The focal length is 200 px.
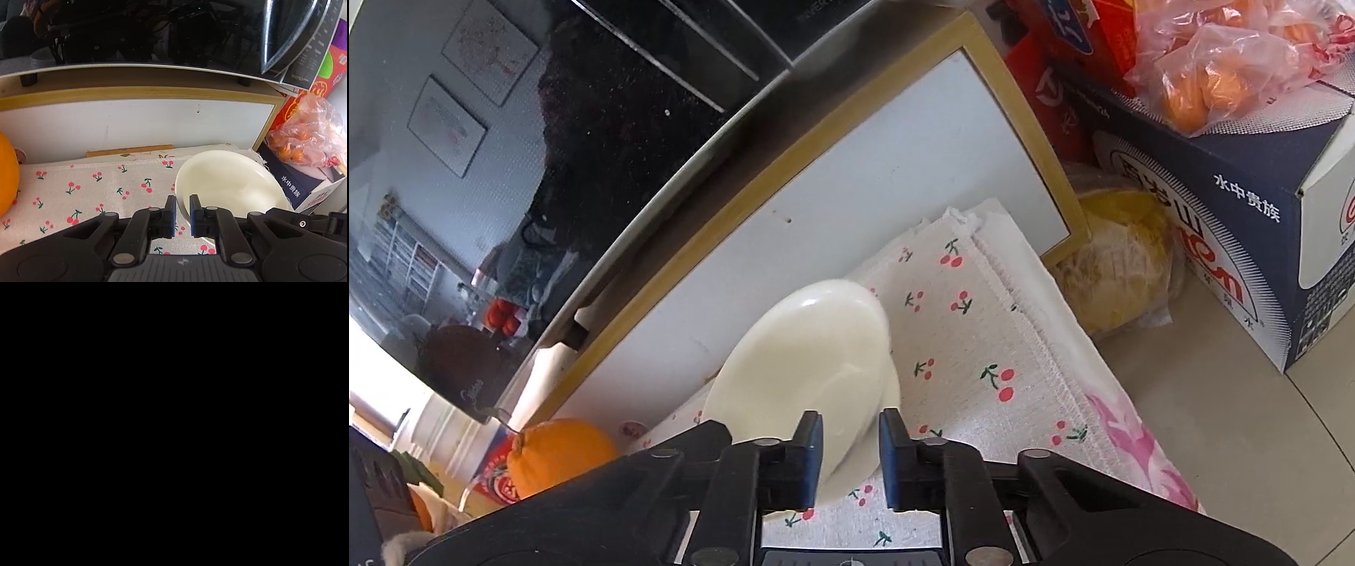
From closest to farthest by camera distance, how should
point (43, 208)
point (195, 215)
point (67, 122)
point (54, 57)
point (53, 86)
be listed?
1. point (195, 215)
2. point (54, 57)
3. point (43, 208)
4. point (53, 86)
5. point (67, 122)

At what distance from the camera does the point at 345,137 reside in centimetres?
40.1

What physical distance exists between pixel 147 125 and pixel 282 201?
0.18 m

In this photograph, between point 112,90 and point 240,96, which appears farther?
point 240,96

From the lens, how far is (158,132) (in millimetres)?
266

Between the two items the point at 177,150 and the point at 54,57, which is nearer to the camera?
the point at 54,57

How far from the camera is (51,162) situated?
224 mm

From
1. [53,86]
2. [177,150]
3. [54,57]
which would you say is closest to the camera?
[54,57]

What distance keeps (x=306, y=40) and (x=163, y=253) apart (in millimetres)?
254

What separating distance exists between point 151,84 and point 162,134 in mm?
72

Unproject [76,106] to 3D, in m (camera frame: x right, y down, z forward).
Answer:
(-0.109, -0.040, 0.203)

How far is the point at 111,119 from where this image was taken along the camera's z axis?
23.0 cm

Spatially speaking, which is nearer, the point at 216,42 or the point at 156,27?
the point at 156,27

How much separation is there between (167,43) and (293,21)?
0.448 ft

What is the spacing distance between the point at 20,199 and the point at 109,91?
0.509ft

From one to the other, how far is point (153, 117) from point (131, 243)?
0.642ft

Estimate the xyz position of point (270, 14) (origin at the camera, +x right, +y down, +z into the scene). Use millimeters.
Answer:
(101, -138, 164)

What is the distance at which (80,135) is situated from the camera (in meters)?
0.23

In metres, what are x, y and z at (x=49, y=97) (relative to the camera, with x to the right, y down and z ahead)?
(-0.136, -0.049, 0.185)

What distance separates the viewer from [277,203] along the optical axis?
17.5cm

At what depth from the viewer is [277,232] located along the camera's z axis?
0.07 meters

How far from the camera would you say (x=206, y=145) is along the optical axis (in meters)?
0.29

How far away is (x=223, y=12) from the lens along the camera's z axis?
5.97 inches
